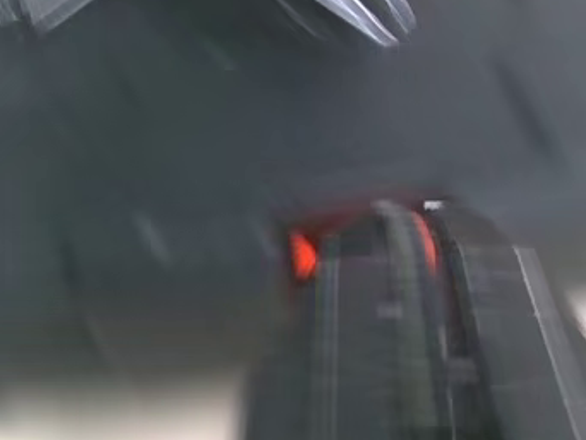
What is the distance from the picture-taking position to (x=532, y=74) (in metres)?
0.14

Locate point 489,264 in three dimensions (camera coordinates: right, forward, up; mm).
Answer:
(21, 70, -5)

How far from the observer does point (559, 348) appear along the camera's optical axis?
0.203ft

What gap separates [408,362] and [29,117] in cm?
10.9

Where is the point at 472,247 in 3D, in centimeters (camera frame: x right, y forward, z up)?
(2.0, 7.3, -0.3)

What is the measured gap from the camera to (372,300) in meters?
0.07

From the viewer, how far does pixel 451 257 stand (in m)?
0.07

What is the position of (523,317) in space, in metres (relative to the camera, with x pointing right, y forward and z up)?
(0.022, 0.064, -0.010)

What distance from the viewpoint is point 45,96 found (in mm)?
144

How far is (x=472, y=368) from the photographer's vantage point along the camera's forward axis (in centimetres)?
6.1

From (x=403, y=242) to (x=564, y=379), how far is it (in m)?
0.02

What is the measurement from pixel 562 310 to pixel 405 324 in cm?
1.6

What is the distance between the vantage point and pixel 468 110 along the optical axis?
0.447ft

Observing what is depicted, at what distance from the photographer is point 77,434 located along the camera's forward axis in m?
0.15

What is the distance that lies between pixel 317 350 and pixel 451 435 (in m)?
0.01

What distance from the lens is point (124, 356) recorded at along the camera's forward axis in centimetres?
13.7
